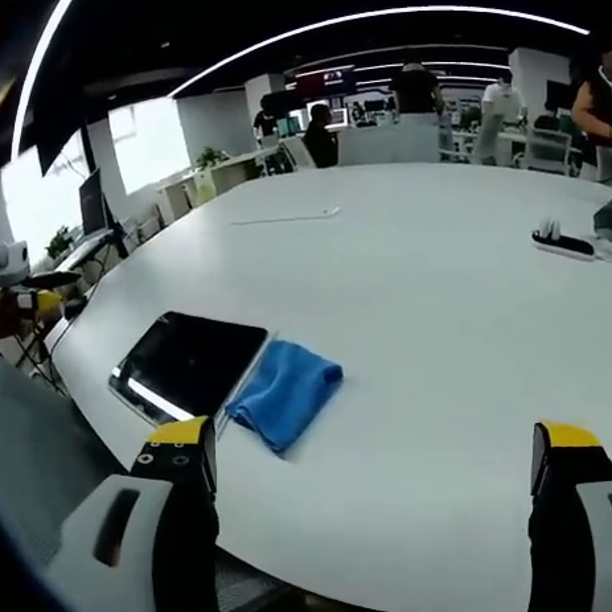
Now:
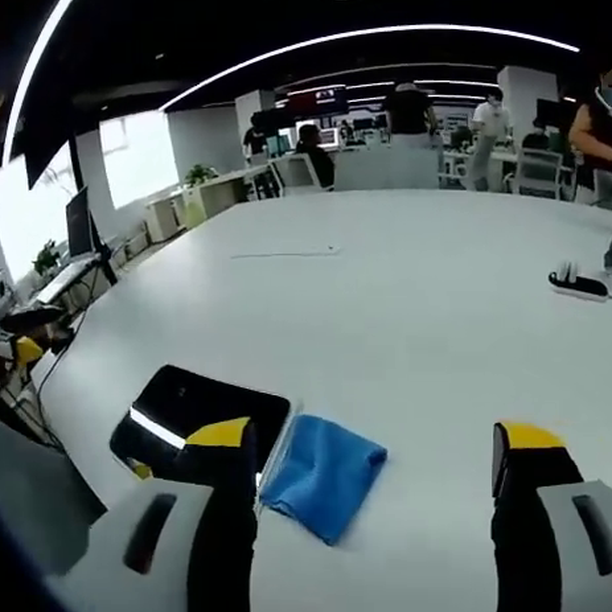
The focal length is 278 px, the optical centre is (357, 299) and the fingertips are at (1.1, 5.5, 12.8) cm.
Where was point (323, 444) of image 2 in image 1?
[286, 361]
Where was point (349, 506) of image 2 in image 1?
[301, 418]
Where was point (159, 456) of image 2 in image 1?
[150, 384]
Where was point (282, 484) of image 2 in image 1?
[246, 395]
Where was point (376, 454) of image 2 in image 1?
[330, 370]
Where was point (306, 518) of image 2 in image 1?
[258, 424]
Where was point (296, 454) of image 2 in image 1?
[263, 372]
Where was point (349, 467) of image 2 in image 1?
[304, 380]
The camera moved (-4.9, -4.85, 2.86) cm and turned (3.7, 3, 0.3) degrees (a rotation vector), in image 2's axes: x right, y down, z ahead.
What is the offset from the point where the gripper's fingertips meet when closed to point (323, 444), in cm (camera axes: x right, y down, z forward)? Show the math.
Same point in image 1: (286, 361)
Lens distortion: too large to triangulate
Estimated depth ≈ 20.8 cm
Right of the camera ≈ -2.8 cm
Down from the camera ≈ 12.1 cm
From the fingertips = (right, down, depth) - fingertips = (-2.8, 12.1, 20.8) - (1.1, 5.5, 12.8) = (-3.9, 6.6, 8.0) cm
Would the fingertips close on that exact spot? no
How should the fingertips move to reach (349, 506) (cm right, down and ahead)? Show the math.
Same point in image 1: (301, 418)
Lens distortion: large, but it has little effect on this depth
Corrected for the turn = (301, 418) rotated by (-3.7, -3, -0.3) degrees = (284, 442)
Disparity in x = 284 - 349 = -65 px
Pixels from centre = 284 - 357 = -73 px
Depth = (focal length · move right - pixels from centre · move ahead) / disparity = (278 · (-4.9) - (-73) · 2.86) / (-65) = (-1362.2 - (-208.78)) / (-65) = -1153.42 / (-65) = 17.7 cm
Right of the camera ≈ -0.6 cm
Down from the camera ≈ 16.6 cm
From the fingertips = (right, down, depth) - fingertips = (-0.6, 16.6, 17.7) - (1.1, 5.5, 12.8) = (-1.7, 11.1, 4.9) cm
Would the fingertips close on that exact spot? no
